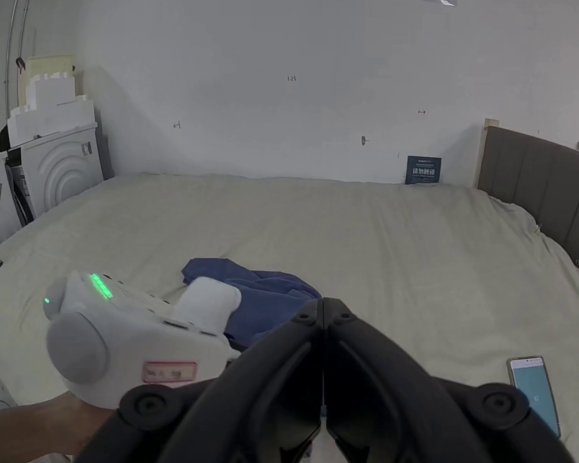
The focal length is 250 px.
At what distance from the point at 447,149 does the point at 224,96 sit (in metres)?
1.132

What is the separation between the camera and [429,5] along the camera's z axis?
0.682 meters

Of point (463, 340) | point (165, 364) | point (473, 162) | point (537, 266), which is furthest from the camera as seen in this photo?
point (473, 162)

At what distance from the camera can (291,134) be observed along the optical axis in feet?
3.670

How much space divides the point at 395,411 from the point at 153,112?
5.163 ft

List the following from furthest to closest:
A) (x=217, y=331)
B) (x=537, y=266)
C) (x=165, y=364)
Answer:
1. (x=537, y=266)
2. (x=217, y=331)
3. (x=165, y=364)

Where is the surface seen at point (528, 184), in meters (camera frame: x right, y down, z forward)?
(0.786, -0.128, 0.561)

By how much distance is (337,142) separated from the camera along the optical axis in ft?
3.592

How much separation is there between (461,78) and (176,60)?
1.442m

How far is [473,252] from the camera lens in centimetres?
51.4

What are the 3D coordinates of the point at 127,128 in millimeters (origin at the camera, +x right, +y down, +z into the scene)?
(-1030, -591, 1276)

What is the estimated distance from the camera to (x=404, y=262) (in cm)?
52.9

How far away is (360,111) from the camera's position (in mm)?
1006

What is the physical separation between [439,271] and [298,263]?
1.041 ft

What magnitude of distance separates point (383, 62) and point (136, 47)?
1.375 metres

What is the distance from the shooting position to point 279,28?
2.913 feet

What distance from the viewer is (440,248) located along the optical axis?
0.556m

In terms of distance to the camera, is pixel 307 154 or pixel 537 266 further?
pixel 307 154

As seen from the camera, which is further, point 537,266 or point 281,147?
point 281,147

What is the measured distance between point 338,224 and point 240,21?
1.056 metres

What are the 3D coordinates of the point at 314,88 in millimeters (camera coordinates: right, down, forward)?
(100, -639, 998)

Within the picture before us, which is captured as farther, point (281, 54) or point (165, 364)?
point (281, 54)

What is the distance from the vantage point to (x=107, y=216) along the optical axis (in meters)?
0.796
